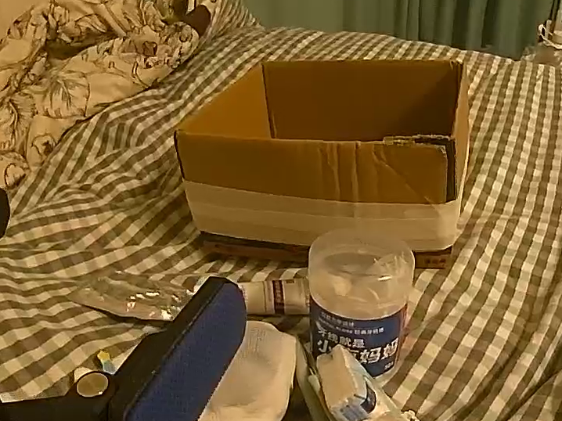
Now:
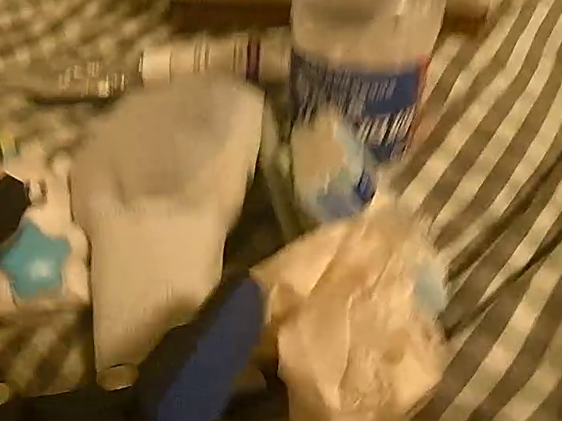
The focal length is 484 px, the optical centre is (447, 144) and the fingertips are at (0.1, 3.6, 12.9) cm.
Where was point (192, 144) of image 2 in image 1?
[254, 373]
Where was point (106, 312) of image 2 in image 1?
out of view
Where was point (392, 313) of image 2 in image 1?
out of view
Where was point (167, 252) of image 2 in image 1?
out of view
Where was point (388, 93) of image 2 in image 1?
[380, 330]
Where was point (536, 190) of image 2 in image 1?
[492, 382]
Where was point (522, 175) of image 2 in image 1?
[481, 373]
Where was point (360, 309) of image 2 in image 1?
out of view
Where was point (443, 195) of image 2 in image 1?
[423, 392]
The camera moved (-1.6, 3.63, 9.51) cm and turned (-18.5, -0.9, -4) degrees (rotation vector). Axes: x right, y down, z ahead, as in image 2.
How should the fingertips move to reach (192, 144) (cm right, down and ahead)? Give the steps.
In image 1: (254, 373)
Lens distortion: too large to triangulate
Estimated depth ≈ 15.1 cm
Right of the camera ≈ -8.9 cm
Down from the camera ≈ 0.0 cm
Offset = (right, down, depth) - fingertips = (-8.9, 0.0, 15.1) - (0.1, 3.6, 12.9) = (-9.0, -3.6, 2.2) cm
Would closing now pinch that exact spot? no
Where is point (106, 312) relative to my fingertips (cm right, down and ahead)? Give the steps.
In image 1: out of view, so can't triangulate
Estimated depth ≈ 11.7 cm
Right of the camera ≈ -10.7 cm
Down from the camera ≈ 5.3 cm
Offset = (right, down, depth) - fingertips = (-10.7, 5.3, 11.7) - (0.1, 3.6, 12.9) = (-10.8, 1.7, -1.2) cm
Would closing now pinch that exact spot? no
